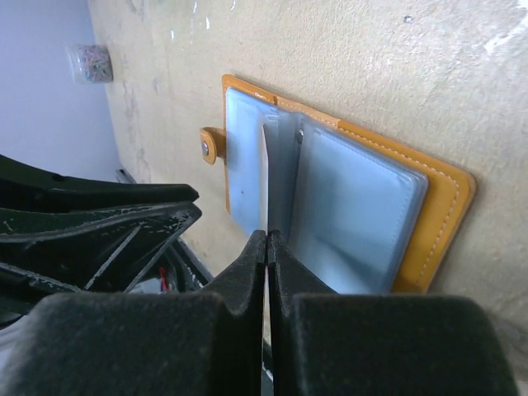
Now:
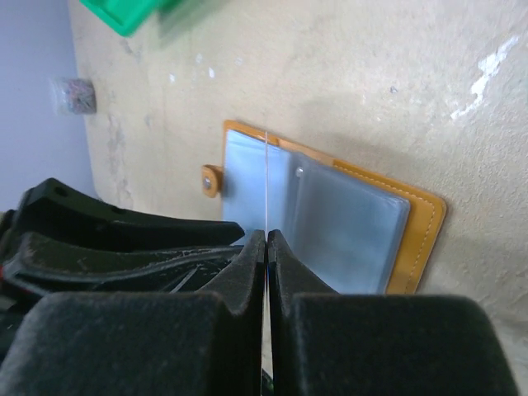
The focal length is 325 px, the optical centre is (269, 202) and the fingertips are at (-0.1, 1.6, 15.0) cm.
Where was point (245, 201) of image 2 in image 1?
[248, 168]
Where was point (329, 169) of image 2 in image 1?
[333, 133]
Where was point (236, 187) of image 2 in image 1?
[238, 154]
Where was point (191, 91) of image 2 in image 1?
[190, 47]
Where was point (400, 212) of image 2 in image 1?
[415, 191]
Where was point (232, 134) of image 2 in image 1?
[230, 93]
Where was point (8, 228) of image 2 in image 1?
out of view
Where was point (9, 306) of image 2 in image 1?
out of view
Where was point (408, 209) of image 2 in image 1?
[425, 188]
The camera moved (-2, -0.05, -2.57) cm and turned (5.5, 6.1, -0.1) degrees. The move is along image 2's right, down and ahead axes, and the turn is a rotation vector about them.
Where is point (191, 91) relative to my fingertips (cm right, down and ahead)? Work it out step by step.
In image 1: (190, 47)
Lens distortion: small
Corrected for the turn = (190, 47) rotated by (-5.5, -6.1, 0.1) degrees = (157, 79)
Parallax in x = 157 - 191 = -34 px
Pixels from centre = 157 - 269 = -112 px
Depth = (focal length × move right - pixels from centre × move ahead) / parallax = (325 × (-2) - (-112) × (-2.57)) / (-34) = (-650 - 287.84) / (-34) = -937.84 / (-34) = 27.6 cm
Right of the camera = (x - centre x) × depth / focal length = (191 - 269) × 27.6 / 325 = -6.6 cm
Down from the camera = (y - centre y) × depth / focal length = (91 - 202) × 27.6 / 325 = -9.4 cm
Offset = (right, down, depth) - fingertips = (-6.6, -9.4, 27.6) - (-0.1, 1.6, 15.0) = (-6.5, -11.0, 12.6) cm
Between the fingers? no
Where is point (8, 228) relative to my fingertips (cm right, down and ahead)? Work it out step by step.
In image 1: out of view, so can't triangulate
Depth by eye ≈ 16.6 cm
Right of the camera ≈ -13.5 cm
Down from the camera ≈ 1.3 cm
Offset = (right, down, depth) - fingertips = (-13.5, 1.3, 16.6) - (-0.1, 1.6, 15.0) = (-13.4, -0.3, 1.6) cm
Between the fingers? no
